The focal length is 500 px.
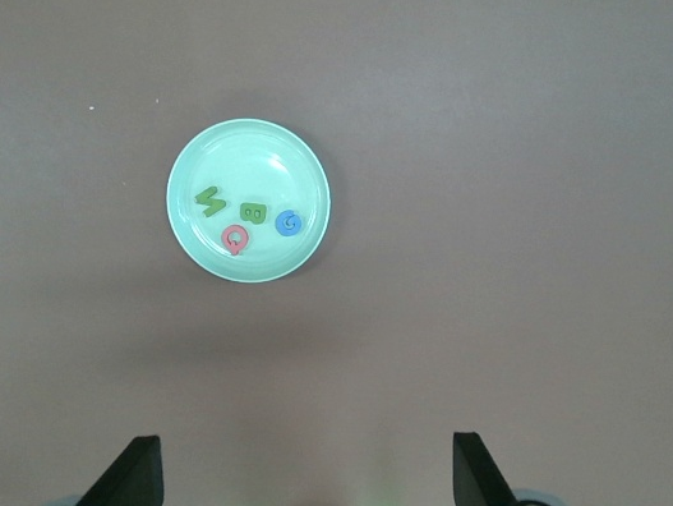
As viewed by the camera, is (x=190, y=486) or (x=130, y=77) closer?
(x=130, y=77)

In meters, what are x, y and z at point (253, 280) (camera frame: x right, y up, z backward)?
(-0.103, -0.034, -0.617)

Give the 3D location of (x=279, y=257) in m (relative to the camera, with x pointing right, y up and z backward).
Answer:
(-0.073, -0.006, -0.630)

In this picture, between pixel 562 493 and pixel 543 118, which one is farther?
pixel 562 493

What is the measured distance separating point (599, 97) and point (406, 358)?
407mm

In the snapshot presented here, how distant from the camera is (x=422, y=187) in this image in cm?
62.3

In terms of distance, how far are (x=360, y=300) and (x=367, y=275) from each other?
35mm

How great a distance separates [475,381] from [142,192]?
503 millimetres

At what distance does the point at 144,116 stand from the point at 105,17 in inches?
4.79

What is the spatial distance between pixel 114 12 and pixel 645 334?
0.788 meters

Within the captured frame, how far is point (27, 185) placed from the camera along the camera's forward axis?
62.3 centimetres

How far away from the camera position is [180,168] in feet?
1.968

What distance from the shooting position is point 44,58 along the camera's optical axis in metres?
0.598

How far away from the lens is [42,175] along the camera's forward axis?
62.1cm

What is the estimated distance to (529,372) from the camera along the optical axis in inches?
26.09

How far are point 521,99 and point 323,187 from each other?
0.265 m

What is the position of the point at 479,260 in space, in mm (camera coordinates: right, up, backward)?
(185, -9, -638)

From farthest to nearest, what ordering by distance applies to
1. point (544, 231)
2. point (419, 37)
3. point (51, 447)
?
point (51, 447), point (544, 231), point (419, 37)

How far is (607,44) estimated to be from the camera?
59.2 cm

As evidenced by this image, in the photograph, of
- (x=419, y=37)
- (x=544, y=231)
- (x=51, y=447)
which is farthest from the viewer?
(x=51, y=447)

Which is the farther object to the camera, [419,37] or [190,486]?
[190,486]

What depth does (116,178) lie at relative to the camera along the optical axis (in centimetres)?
62.2

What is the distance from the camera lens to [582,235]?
63.1cm
